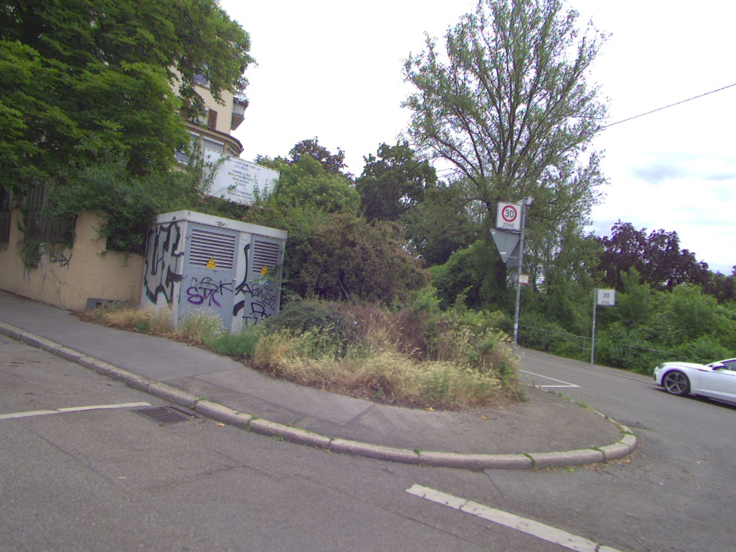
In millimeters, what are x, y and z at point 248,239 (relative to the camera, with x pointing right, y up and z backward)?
(-2741, 805, -10454)

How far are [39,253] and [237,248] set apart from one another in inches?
196

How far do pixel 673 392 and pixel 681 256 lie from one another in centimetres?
2606

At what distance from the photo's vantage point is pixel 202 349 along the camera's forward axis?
805cm

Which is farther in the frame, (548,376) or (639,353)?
(639,353)

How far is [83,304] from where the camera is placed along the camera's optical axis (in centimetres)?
1023

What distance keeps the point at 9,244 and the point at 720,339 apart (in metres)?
22.6

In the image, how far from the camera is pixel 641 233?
117 ft

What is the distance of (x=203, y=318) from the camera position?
28.6 ft

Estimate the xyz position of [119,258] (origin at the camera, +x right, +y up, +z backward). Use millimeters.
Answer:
(-5743, 385, -10569)

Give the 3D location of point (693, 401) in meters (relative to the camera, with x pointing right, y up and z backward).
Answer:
(8.61, -3.20, -11.80)

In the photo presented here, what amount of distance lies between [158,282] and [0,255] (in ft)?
17.4

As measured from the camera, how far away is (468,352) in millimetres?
7762

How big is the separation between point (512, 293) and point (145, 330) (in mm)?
20606

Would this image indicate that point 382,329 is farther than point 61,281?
No

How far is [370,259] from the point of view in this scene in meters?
10.5

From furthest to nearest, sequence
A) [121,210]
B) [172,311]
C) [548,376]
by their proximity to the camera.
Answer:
[548,376]
[121,210]
[172,311]

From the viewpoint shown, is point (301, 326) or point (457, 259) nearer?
point (301, 326)

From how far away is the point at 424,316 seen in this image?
9.36m

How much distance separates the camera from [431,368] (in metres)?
7.13

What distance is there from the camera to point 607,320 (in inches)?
785

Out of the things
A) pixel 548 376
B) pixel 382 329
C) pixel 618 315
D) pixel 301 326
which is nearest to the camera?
pixel 301 326

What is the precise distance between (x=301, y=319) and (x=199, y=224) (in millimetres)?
3444
